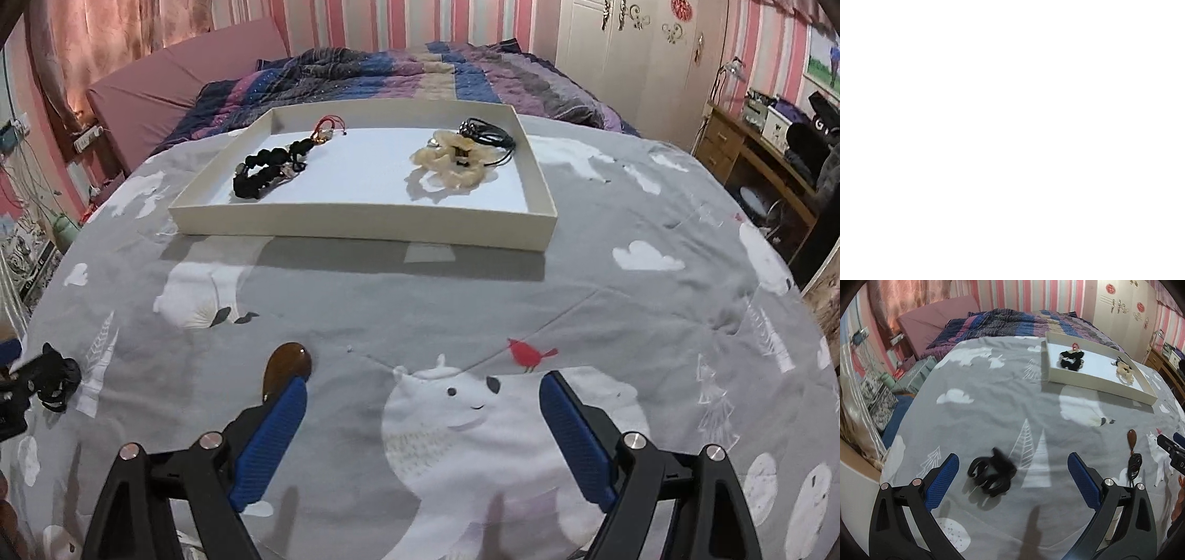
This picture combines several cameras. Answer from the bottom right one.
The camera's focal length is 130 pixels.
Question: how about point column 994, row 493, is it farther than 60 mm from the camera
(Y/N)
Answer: Y

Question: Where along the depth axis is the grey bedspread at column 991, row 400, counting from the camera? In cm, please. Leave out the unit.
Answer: 22.5

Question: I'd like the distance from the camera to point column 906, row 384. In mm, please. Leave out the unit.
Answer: 809

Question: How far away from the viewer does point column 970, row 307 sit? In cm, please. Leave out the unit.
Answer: 178.5

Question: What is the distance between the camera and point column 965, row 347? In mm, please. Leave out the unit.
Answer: 372

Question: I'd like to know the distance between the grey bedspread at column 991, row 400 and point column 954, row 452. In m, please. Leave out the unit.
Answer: 0.105

